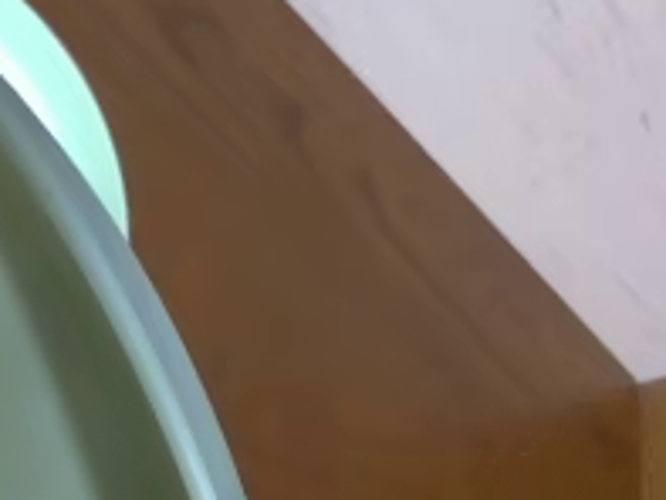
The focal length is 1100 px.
From where this photo was taken, how far away is point <346, 238>?
Answer: Roughly 639 millimetres.
From where this photo was taken, how far away is point <447, 288>?
Answer: Roughly 721 millimetres.
From where this photo was taken, how far away is point <532, 478>?
Answer: Roughly 729 millimetres.
From where this photo was taken, how far away is point <312, 150>?
Answer: Roughly 639 millimetres.
